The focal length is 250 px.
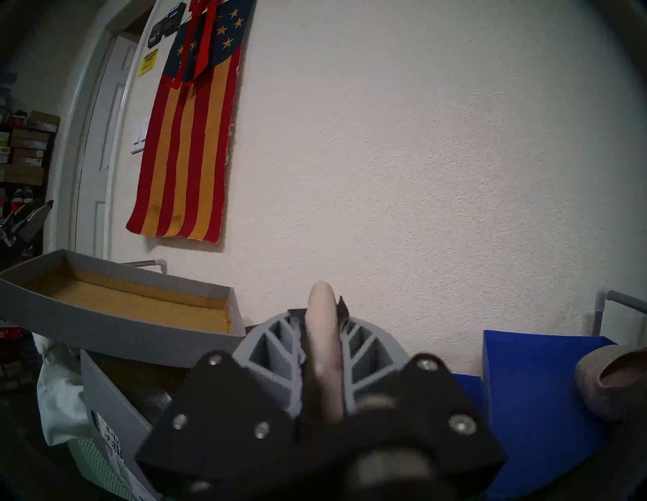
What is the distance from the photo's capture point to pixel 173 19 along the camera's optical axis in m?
0.670

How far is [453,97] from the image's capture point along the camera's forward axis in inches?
14.69

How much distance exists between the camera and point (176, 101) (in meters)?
0.636

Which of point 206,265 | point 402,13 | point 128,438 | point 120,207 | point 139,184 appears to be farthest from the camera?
point 120,207

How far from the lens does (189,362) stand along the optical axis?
0.236 meters

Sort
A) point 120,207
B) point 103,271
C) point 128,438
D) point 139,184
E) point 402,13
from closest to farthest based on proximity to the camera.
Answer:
1. point 128,438
2. point 103,271
3. point 402,13
4. point 139,184
5. point 120,207

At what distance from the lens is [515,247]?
1.109ft

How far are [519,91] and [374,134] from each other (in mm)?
256

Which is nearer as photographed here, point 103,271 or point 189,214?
point 103,271

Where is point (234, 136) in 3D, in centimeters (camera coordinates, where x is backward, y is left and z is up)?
(-55.2, 19.8, 25.5)

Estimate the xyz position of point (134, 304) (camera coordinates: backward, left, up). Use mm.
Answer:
(-328, 272, -87)

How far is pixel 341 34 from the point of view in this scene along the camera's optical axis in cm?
45.2

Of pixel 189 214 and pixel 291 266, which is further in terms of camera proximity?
pixel 189 214

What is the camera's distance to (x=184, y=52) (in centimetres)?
59.1

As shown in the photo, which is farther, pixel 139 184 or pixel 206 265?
pixel 139 184

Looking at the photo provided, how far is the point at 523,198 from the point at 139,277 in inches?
23.73

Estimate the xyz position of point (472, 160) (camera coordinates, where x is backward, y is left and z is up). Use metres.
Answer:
(-0.363, -0.242, 0.134)

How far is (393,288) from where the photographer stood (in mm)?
410

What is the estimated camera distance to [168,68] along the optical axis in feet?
2.156

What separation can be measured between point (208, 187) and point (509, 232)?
0.615 metres

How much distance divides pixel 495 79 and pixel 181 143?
2.360ft

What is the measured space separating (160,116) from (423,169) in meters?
0.743

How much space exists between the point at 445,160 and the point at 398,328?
287mm
